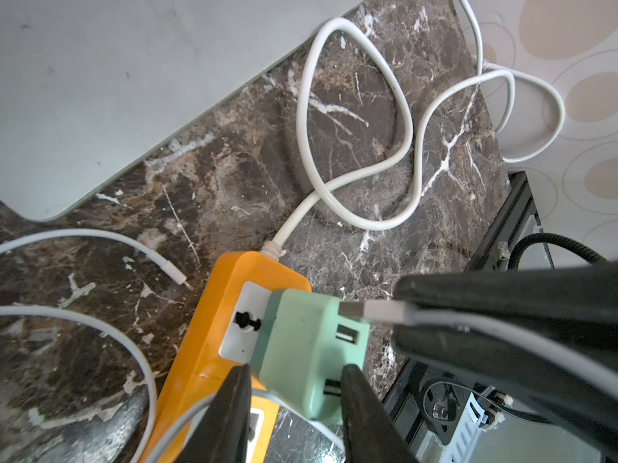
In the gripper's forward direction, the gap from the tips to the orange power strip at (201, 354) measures 0.016 metres.
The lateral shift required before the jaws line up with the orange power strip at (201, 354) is 0.039 metres to the left.
